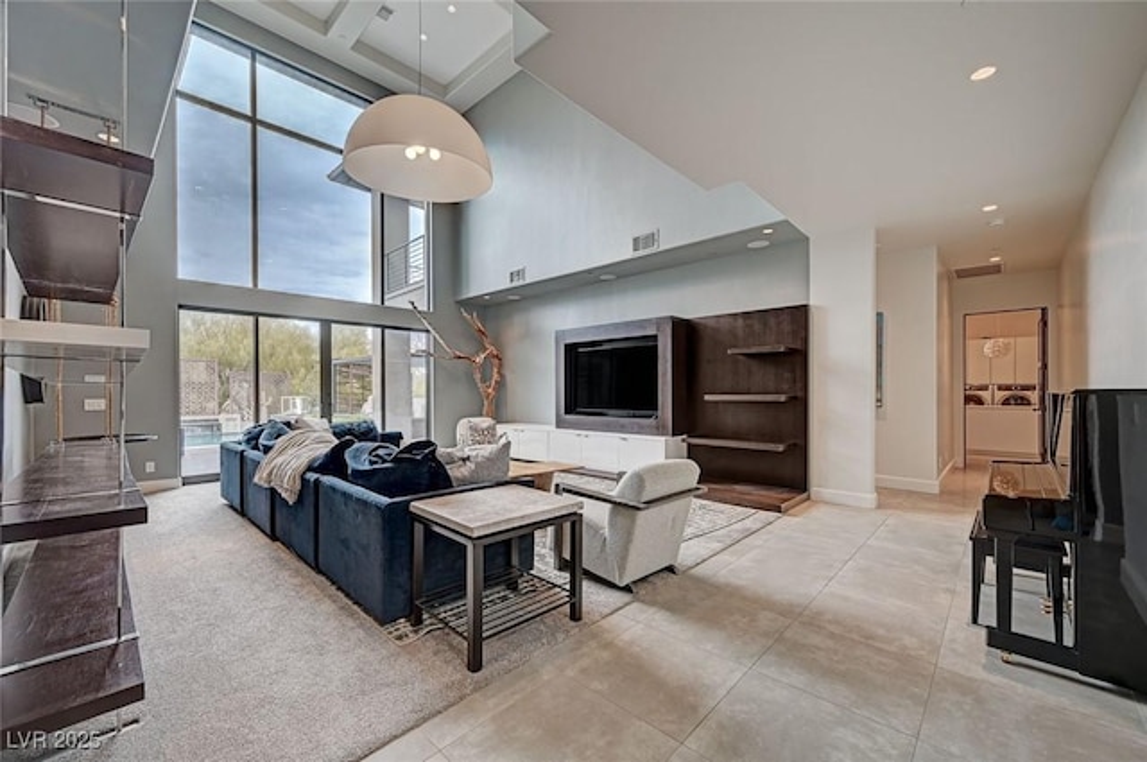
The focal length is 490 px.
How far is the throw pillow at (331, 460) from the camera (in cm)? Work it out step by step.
Edges: (347, 436), (338, 477)
Actual span ≈ 27.6 cm
Span in the image = √((347 − 338)² + (477 − 436)²) = 42 px
Distance from the camera = focal length × actual span / span in the image = 490 × 27.6 / 42 = 322.0 cm
